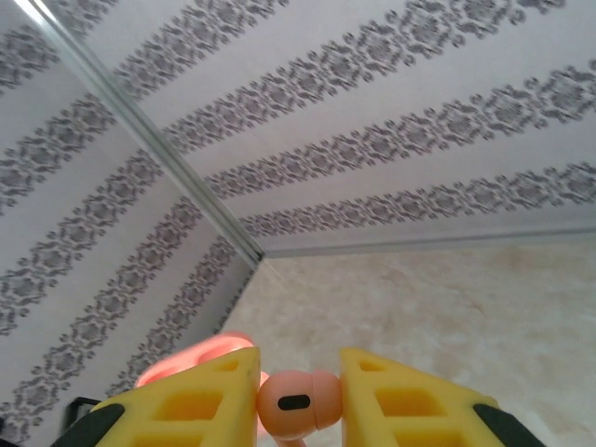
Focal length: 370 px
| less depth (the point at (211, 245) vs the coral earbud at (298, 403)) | The coral earbud at (298, 403) |
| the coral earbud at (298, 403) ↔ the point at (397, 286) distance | 56 centimetres |
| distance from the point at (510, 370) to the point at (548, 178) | 26 centimetres |
